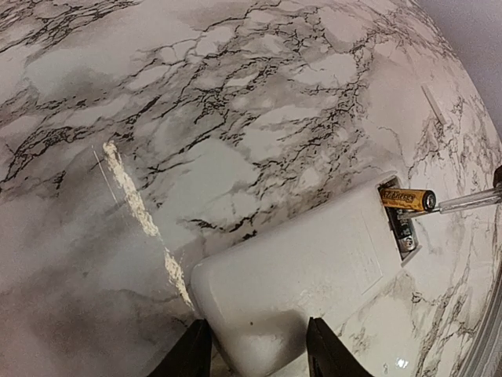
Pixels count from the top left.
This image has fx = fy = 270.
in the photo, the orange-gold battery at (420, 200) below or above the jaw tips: above
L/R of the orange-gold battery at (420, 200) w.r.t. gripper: right
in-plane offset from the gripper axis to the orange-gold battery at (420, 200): right: 8.0cm, up: 3.8cm
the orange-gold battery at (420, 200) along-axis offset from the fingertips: 3.9cm
